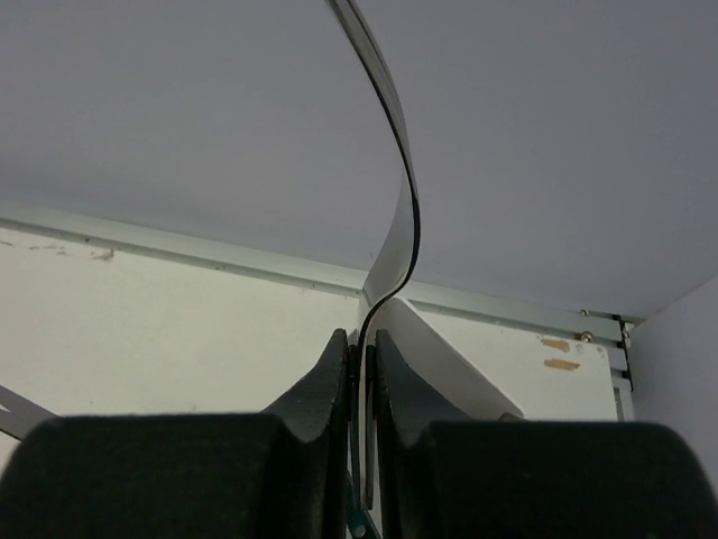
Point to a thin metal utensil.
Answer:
(403, 234)

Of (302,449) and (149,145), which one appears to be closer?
(302,449)

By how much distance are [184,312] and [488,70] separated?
28.2cm

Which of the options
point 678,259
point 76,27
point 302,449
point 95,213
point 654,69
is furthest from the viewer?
point 95,213

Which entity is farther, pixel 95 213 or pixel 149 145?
pixel 95 213

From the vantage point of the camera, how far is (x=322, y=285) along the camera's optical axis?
0.392 meters

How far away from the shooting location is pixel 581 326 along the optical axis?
0.420 meters

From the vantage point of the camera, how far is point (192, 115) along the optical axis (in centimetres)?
29.3

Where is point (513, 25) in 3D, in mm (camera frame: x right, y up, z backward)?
(73, 125, -218)

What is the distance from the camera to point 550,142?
273mm

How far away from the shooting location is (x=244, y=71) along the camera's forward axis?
0.260 meters

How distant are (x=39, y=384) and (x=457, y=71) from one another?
349 mm

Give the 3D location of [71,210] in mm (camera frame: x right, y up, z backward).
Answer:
(-268, 60, -394)

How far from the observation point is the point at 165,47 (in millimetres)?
254

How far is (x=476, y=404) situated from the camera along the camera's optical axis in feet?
0.705

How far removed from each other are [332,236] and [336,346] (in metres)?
0.266

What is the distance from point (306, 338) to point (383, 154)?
158 millimetres

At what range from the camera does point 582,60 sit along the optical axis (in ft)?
0.746
